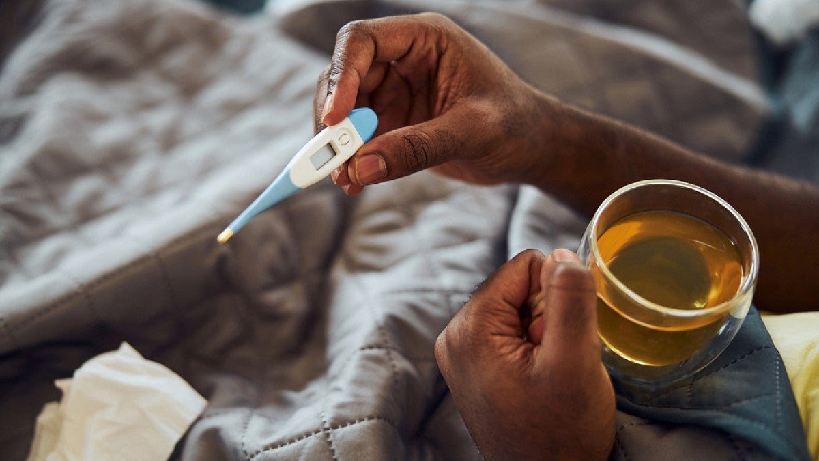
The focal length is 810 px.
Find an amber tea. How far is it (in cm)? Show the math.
Position in the image: (665, 283)
Endpoints: (629, 358), (693, 217)
Span in the image = √((693 - 629)² + (358 - 217)²) = 155 px
Actual span ≈ 7.8 cm
Distance from the camera = focal length × actual span / span in the image = 810 × 7.8 / 155 = 40.8 cm
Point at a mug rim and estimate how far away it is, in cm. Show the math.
Position in the image: (656, 306)
Endpoints: (590, 221), (754, 282)
Span in the image = √((754 - 590)² + (282 - 221)²) = 175 px
Actual span ≈ 8.2 cm
Distance from the camera = focal length × actual span / span in the image = 810 × 8.2 / 175 = 38.0 cm
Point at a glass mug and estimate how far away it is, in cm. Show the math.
Position in the image: (667, 278)
Endpoints: (659, 384), (676, 182)
Span in the image = √((676 - 659)² + (384 - 182)²) = 203 px
Actual span ≈ 10.3 cm
Distance from the camera = focal length × actual span / span in the image = 810 × 10.3 / 203 = 41.1 cm
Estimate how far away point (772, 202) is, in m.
0.541
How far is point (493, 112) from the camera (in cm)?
48.8
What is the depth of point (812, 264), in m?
0.524
